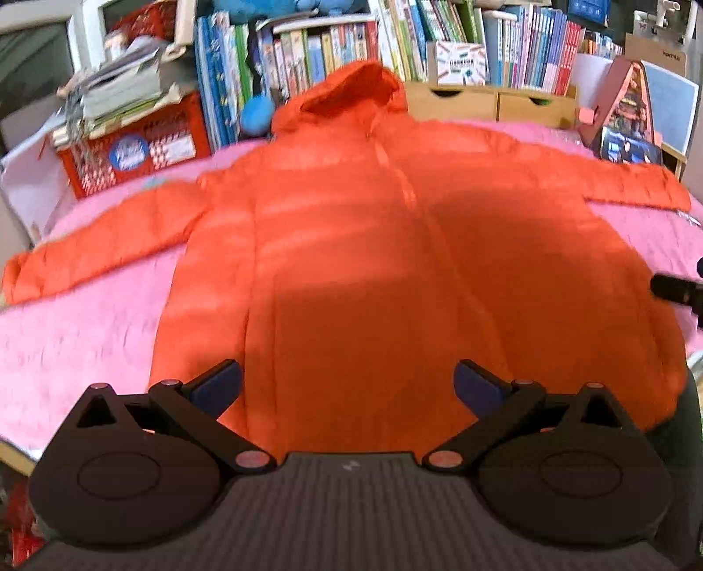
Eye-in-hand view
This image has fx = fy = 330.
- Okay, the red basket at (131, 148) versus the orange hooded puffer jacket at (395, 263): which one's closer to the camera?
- the orange hooded puffer jacket
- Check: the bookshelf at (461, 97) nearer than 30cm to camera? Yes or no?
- no
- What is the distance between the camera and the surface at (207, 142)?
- about 55.2cm
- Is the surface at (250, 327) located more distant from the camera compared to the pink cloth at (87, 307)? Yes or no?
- no
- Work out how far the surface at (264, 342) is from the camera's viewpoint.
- about 19.6cm
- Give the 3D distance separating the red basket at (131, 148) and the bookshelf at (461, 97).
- about 68.3cm
